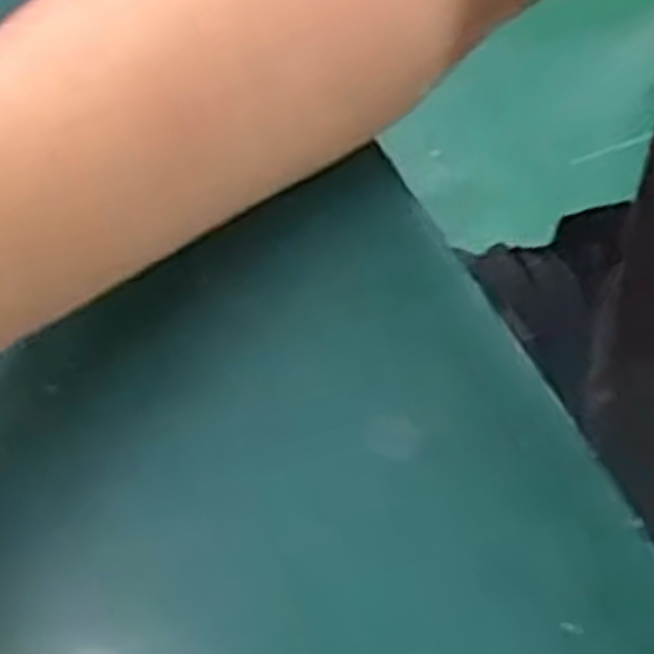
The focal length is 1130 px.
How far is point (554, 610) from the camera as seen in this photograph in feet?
0.866

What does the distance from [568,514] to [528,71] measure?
0.899 feet

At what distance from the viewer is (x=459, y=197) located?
0.529m

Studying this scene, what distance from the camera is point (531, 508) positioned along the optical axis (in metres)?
0.275

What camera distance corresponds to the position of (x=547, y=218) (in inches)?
21.32

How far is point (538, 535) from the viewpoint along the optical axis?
27.3 cm

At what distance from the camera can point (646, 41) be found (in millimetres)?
498

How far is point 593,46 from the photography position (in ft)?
1.625

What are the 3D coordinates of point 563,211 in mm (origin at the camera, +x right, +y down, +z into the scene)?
(112, -55, 539)

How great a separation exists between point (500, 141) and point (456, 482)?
275 mm

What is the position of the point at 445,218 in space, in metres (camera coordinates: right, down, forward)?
(0.056, -0.052, 0.536)

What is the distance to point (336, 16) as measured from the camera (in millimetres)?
285

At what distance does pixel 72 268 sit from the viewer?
9.50 inches

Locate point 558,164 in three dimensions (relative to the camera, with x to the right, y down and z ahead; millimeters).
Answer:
(107, -76, 527)
